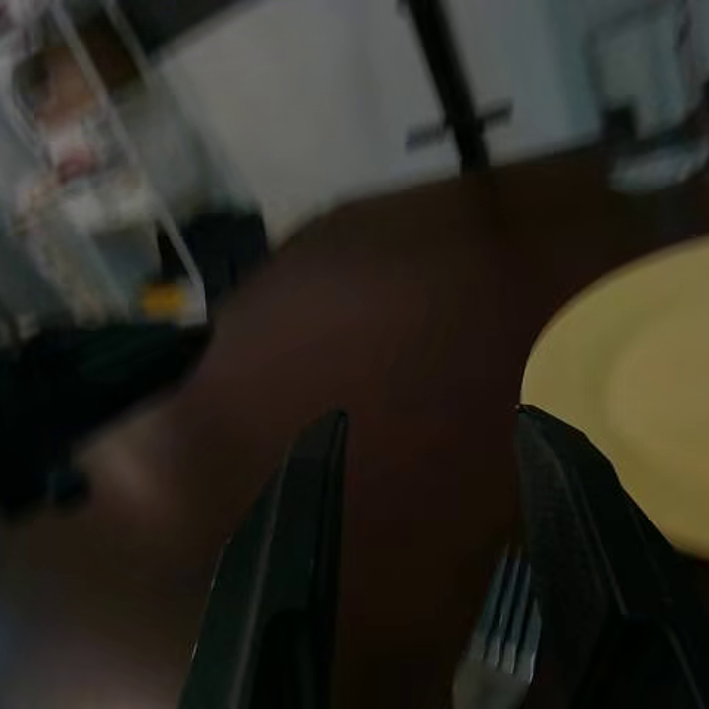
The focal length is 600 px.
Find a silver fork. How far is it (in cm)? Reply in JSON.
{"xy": [498, 665], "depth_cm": 19.5}
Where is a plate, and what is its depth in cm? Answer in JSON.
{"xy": [692, 362], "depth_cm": 27.2}
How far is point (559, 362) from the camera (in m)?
0.298
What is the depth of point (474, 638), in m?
0.206
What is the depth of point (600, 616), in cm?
6.8
